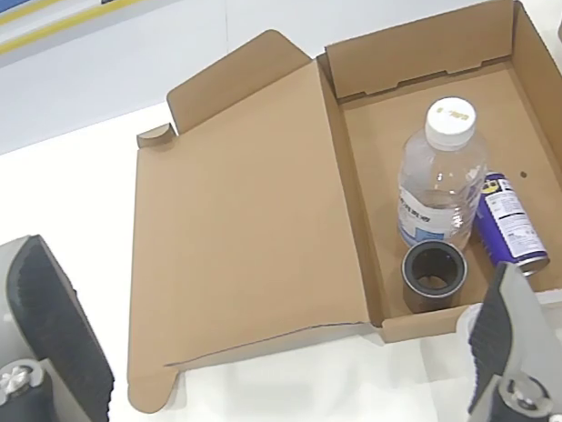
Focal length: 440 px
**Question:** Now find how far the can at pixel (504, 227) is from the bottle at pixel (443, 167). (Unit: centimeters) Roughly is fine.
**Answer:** 12

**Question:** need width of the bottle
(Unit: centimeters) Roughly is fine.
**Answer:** 6

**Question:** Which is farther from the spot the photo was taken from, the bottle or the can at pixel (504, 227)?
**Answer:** can

